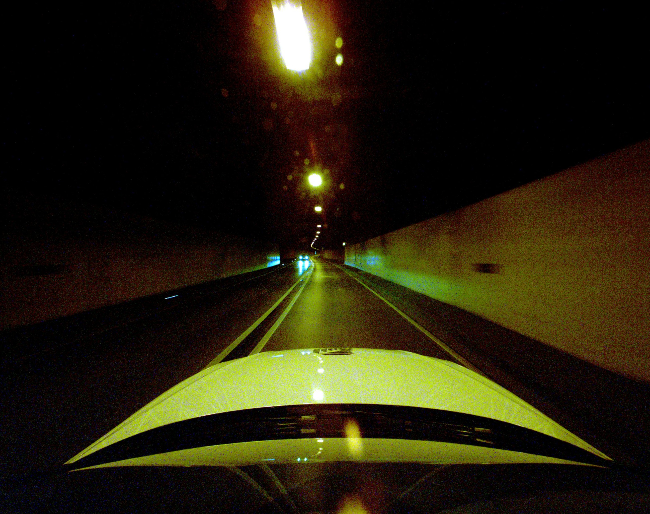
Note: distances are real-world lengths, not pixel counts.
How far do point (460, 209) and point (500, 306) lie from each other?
2.69 meters

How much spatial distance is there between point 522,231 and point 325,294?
252 inches

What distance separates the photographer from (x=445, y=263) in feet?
23.3

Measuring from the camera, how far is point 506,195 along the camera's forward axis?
4.68 metres

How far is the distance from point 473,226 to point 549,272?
224 centimetres

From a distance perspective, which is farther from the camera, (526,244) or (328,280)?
(328,280)

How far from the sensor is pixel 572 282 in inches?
134

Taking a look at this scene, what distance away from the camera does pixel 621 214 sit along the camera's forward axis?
284 centimetres

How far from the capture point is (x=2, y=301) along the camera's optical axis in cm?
458

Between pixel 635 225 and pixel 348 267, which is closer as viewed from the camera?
pixel 635 225

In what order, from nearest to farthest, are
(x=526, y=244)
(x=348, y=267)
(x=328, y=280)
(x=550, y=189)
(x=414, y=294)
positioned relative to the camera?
(x=550, y=189), (x=526, y=244), (x=414, y=294), (x=328, y=280), (x=348, y=267)

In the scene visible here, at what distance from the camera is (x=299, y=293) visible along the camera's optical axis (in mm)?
9528

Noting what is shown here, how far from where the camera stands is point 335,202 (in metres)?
16.0

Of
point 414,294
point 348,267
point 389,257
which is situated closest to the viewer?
point 414,294

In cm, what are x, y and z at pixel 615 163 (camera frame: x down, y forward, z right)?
(-107, 289, 339)

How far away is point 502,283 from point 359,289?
20.9 ft

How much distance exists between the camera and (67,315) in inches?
222

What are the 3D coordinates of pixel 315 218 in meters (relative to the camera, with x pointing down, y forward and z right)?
(-3.68, 24.76, -1.47)

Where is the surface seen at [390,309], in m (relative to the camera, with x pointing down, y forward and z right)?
(1.46, 6.68, 1.66)

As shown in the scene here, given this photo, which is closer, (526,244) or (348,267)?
(526,244)

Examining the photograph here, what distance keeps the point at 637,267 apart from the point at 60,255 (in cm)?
1003

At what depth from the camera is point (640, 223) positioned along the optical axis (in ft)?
8.70

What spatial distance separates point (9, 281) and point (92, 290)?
1703mm
